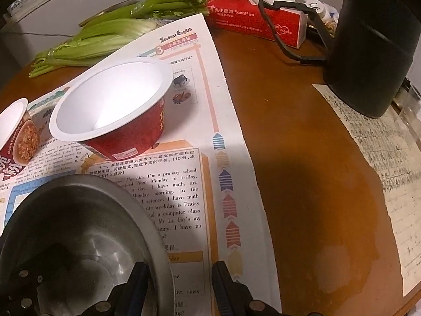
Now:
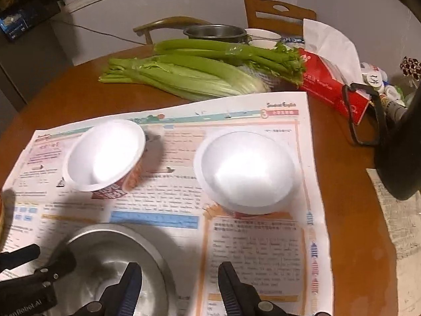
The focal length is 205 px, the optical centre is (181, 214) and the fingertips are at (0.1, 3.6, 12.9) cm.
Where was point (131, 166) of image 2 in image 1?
[9, 137]
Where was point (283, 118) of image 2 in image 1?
[180, 47]
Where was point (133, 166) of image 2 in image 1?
[12, 137]
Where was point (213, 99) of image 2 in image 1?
[110, 55]
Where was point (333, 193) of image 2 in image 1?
[263, 113]
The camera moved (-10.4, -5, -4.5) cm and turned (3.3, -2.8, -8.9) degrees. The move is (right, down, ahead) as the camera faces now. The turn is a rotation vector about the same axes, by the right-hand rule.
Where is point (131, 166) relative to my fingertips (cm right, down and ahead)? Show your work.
Same point in image 1: (9, 137)
Lens distortion: too large to triangulate
Depth by eye ≈ 20.2 cm
Right of the camera ≈ -5.1 cm
Down from the camera ≈ -4.9 cm
From the fingertips = (right, down, depth) - fingertips = (-5.1, -4.9, 20.2) - (0.1, 3.6, 12.9) = (-5.2, -8.5, 7.3) cm
Between the fingers? no
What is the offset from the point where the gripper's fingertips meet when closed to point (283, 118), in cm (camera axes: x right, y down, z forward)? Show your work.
Same point in image 1: (180, 47)
Lens distortion: too large to triangulate
Depth by eye ≈ 23.8 cm
Right of the camera ≈ 14.3 cm
Down from the camera ≈ -13.4 cm
From the fingertips = (right, down, depth) - fingertips = (14.3, -13.4, 23.8) - (0.1, 3.6, 12.9) = (14.2, -17.0, 10.9) cm
Between the fingers? no
